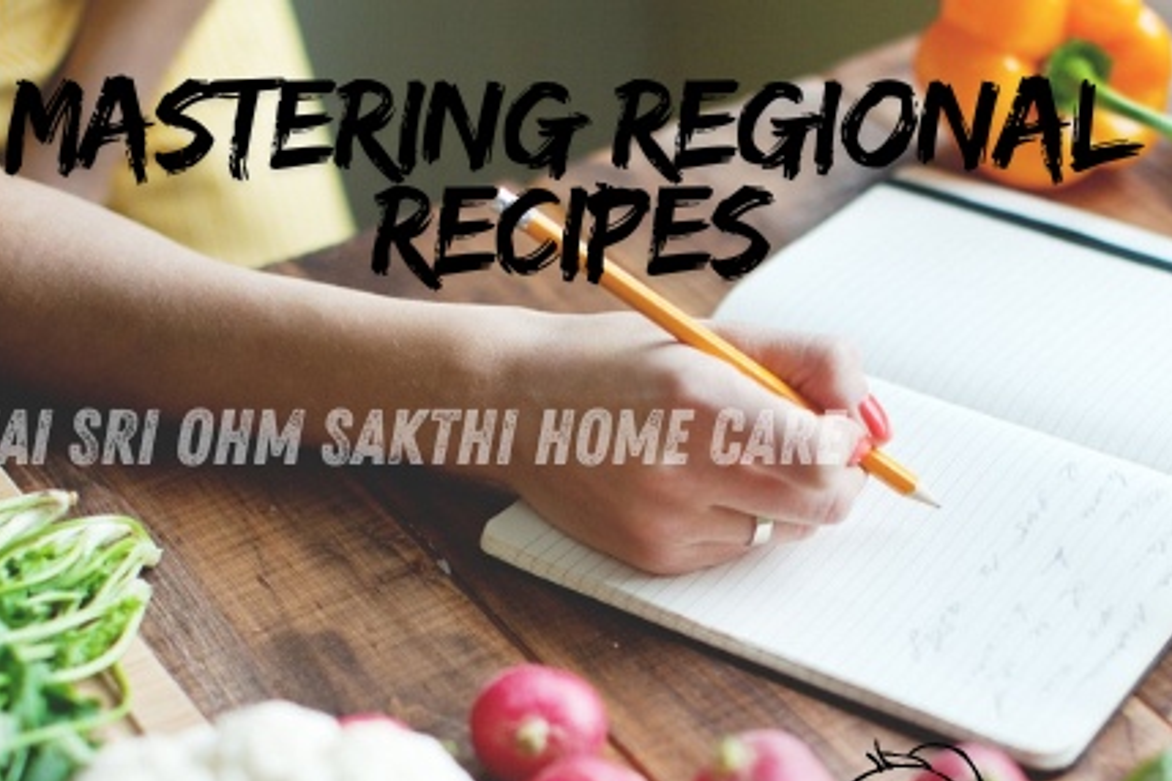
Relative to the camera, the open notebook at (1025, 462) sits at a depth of 0.84m.
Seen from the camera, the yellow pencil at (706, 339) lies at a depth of 0.82m.
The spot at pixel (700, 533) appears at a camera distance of 0.80m.
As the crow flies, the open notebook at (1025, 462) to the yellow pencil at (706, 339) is 0.11m.
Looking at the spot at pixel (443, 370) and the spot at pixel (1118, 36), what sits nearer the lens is the spot at pixel (443, 370).
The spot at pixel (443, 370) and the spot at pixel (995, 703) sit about 0.21m from each other.
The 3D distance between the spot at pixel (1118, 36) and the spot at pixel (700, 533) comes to 0.29m.
